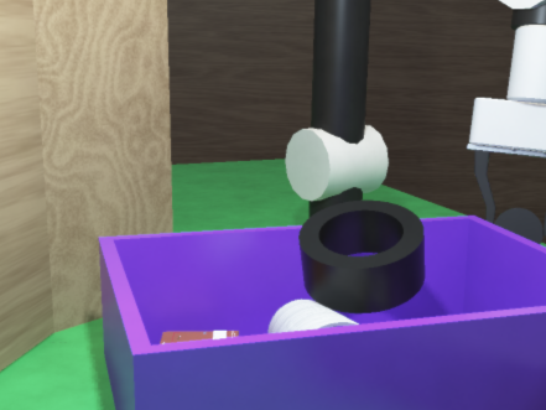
What's the depth of the spot at <53, 88> in this frame? Round it.
Answer: About 84 cm from the camera.
Quick one: the spot at <521, 247> or the spot at <368, 176>, which is farther out from the camera?
Answer: I think the spot at <368, 176>.
Is the spot at <395, 359> farther from the camera than the spot at <435, 270>? (yes/no)
Answer: No
Is the spot at <520, 299> more distant from the camera than 100 cm? (yes/no)
Answer: No
What distance is the spot at <468, 307> from the camera at? Round it.
Answer: 89 cm, roughly.
The spot at <435, 270> from the spot at <521, 247>, distance? Round it.
Answer: Best guess: 12 cm.
